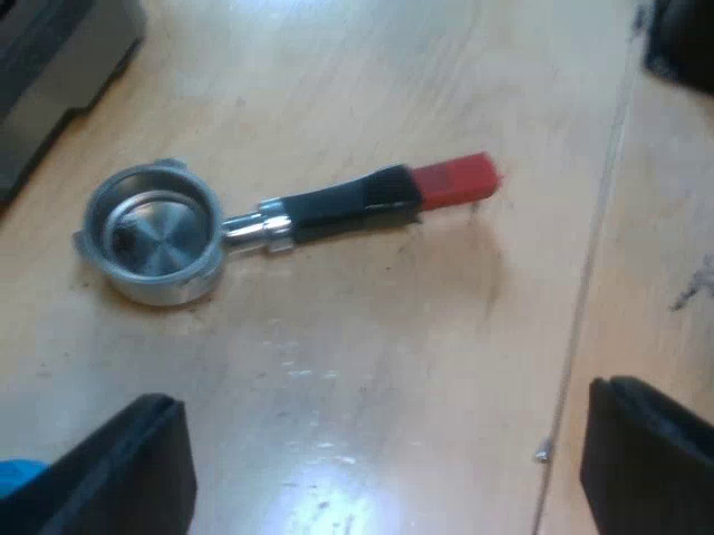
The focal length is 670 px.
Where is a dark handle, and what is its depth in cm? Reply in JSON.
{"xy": [383, 200], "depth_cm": 33.5}
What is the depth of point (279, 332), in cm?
32.4
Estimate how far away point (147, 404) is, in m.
0.11
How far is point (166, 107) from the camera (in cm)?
36.7
